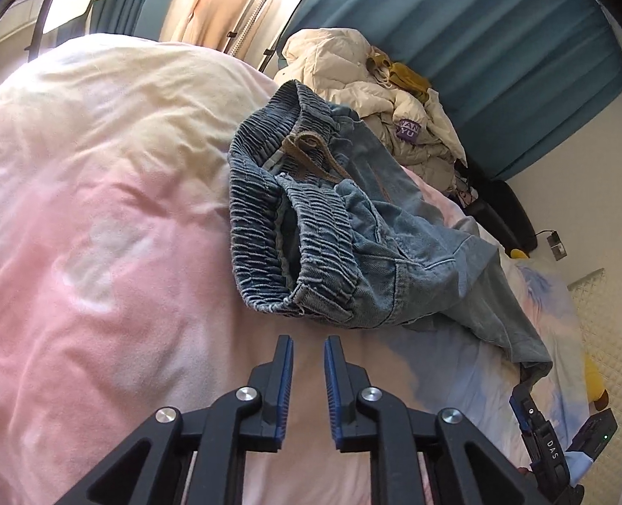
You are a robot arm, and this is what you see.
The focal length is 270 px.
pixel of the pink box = not found
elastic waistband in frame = yes
